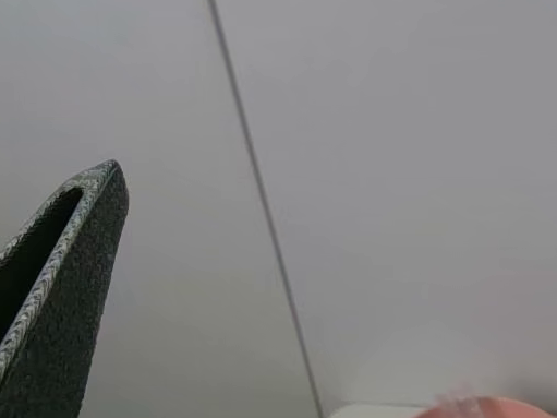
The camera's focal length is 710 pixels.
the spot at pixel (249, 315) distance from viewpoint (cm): 70
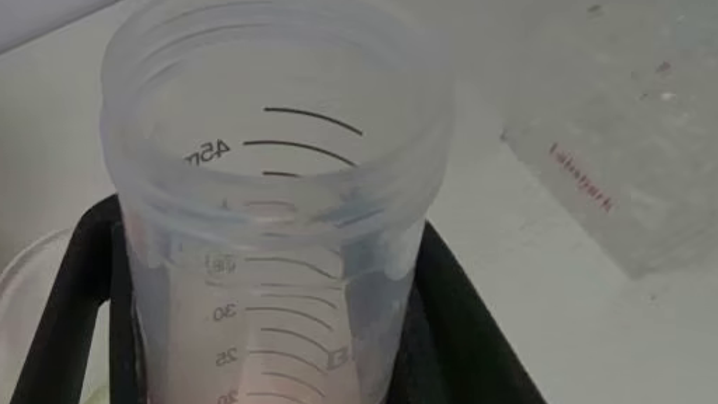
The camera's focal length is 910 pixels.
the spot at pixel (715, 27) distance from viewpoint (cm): 41
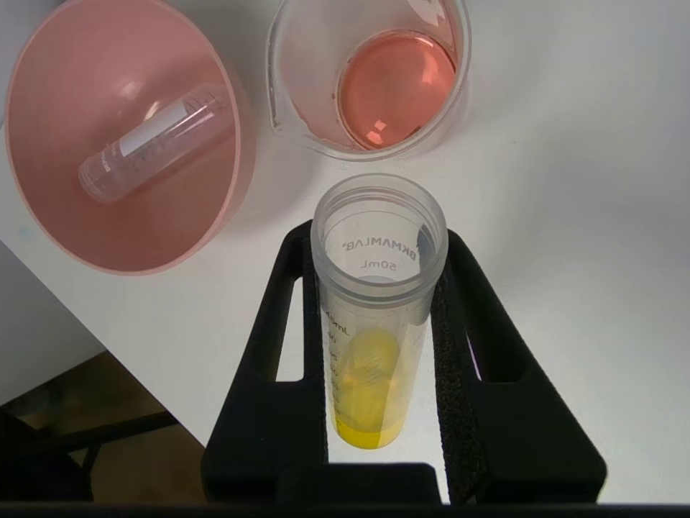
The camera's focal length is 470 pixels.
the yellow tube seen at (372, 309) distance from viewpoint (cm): 11
